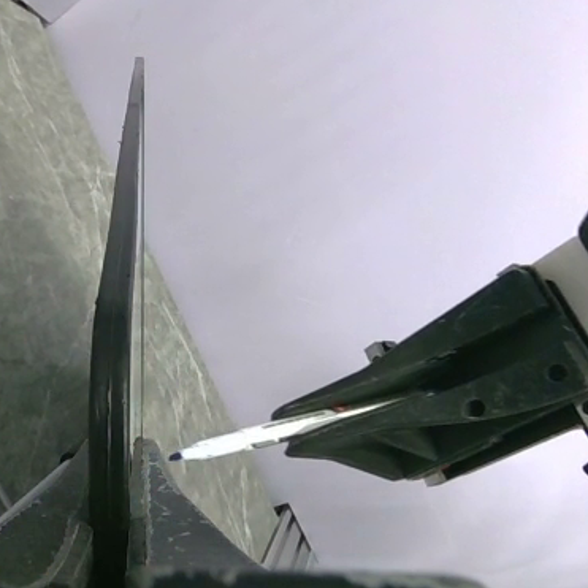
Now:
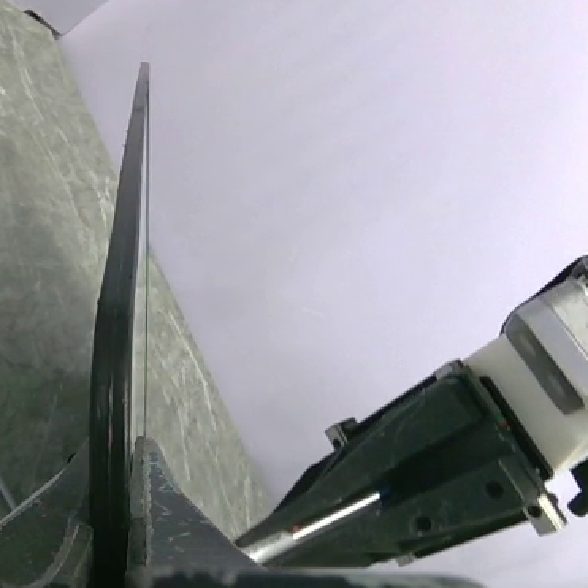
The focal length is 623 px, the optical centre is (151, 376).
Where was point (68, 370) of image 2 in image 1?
[62, 364]
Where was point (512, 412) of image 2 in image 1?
moved
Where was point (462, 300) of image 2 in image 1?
[456, 287]
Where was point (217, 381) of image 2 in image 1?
[212, 371]
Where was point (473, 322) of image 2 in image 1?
hidden
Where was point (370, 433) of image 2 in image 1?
moved
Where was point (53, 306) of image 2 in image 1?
[45, 301]
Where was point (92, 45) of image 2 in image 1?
[81, 33]
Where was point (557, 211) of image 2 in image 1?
[551, 197]
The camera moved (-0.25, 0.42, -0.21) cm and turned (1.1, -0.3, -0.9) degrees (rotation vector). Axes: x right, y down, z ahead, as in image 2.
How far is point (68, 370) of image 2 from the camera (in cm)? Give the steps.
Match in image 1: (62, 364)
Lens distortion: small
Corrected for the turn = (62, 364) rotated by (-1.1, 0.3, 0.9) degrees = (65, 375)
Shift in y = 375 - 370 = 5 px, too small to triangulate
Depth ≈ 50.2 cm
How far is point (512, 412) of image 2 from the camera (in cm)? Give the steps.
Match in image 1: it moved, so can't triangulate
Depth ≈ 25.8 cm
